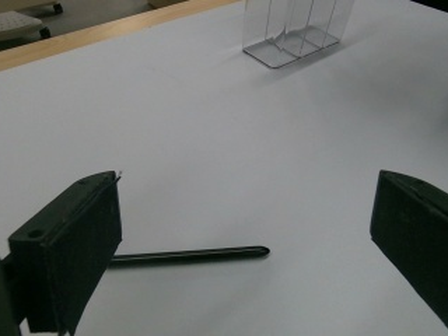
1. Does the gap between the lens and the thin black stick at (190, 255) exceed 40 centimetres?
No
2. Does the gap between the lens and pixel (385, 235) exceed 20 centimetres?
No
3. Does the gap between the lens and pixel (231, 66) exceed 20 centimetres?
Yes
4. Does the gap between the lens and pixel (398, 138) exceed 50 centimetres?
No
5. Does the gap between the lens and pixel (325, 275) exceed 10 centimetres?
Yes
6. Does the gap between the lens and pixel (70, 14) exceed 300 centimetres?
No
